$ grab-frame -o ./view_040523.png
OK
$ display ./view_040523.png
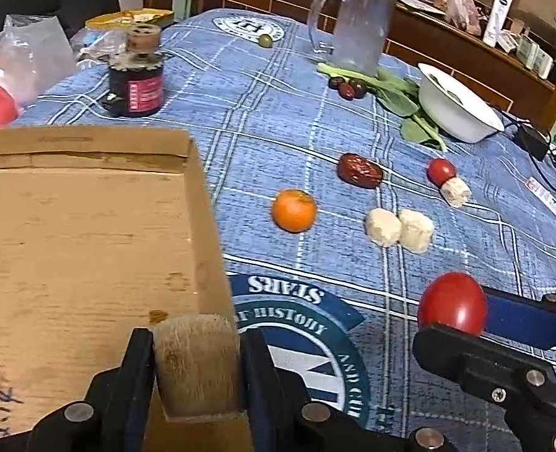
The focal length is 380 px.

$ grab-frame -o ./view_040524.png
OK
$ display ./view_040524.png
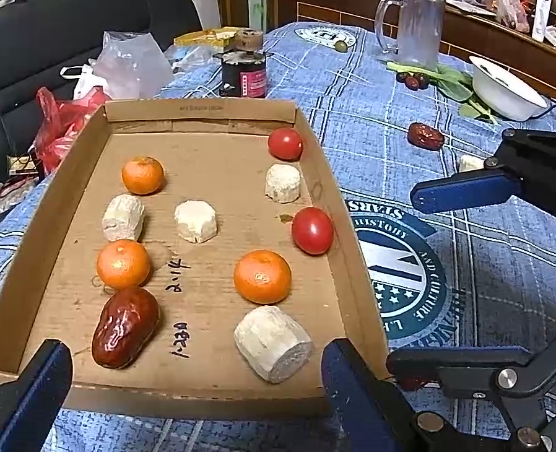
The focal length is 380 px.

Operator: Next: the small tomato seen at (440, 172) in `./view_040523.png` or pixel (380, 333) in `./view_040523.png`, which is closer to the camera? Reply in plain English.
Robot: The closer one is pixel (380, 333) in `./view_040523.png`.
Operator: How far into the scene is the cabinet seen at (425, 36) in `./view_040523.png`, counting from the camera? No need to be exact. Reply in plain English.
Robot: 90 centimetres from the camera.
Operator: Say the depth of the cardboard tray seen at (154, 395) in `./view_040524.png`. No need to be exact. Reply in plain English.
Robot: About 14 centimetres.
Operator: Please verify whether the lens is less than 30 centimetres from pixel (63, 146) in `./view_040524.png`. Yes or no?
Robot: No
